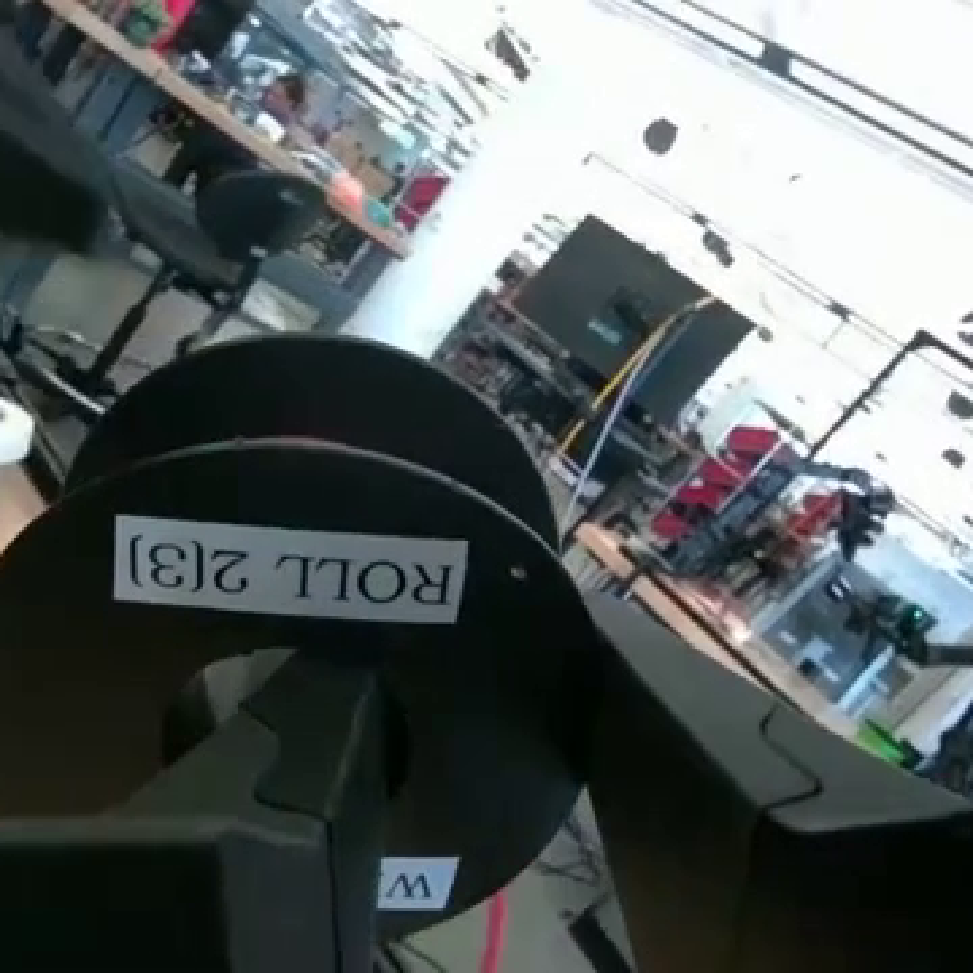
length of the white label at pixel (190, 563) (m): 0.035
